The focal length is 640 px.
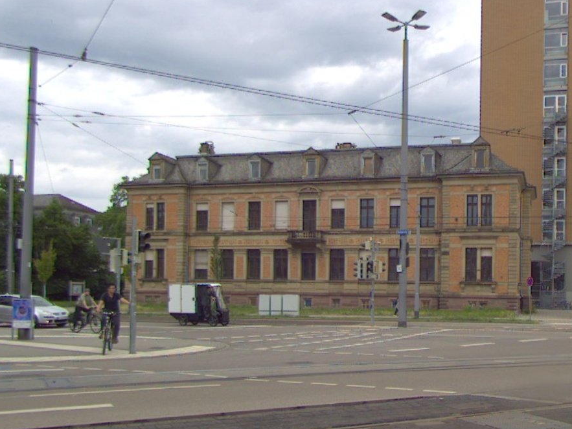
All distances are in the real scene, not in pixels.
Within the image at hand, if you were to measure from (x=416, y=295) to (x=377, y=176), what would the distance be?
1015 cm

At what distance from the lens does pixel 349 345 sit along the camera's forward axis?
1786 cm

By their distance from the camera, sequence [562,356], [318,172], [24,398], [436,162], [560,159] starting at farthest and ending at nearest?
[560,159] → [318,172] → [436,162] → [562,356] → [24,398]

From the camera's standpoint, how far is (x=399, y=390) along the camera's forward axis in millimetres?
9089

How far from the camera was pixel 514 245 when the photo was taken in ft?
167

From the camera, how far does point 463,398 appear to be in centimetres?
852

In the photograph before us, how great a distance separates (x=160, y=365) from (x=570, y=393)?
798 centimetres

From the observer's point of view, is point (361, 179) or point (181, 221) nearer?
point (361, 179)

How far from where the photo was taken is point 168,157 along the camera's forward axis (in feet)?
207

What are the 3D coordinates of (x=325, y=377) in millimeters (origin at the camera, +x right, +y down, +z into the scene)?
(684, 2735, 10988)

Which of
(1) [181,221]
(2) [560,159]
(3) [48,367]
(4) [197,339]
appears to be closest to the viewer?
(3) [48,367]

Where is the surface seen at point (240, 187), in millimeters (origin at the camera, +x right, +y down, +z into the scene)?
(-3908, -2234, 58885)

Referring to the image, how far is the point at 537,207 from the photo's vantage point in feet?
242

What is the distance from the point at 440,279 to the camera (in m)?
50.1

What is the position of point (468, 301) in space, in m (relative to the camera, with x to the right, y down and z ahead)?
(14.50, 6.55, 49.14)

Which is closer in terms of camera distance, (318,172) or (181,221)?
(318,172)

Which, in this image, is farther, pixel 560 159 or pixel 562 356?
pixel 560 159

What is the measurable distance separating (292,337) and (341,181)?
34.7 metres

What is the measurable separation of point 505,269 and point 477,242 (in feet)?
10.1

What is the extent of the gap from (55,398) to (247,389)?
8.52ft

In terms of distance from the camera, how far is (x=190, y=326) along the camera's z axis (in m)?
27.3

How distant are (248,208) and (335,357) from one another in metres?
44.8

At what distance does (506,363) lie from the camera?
13.2 metres
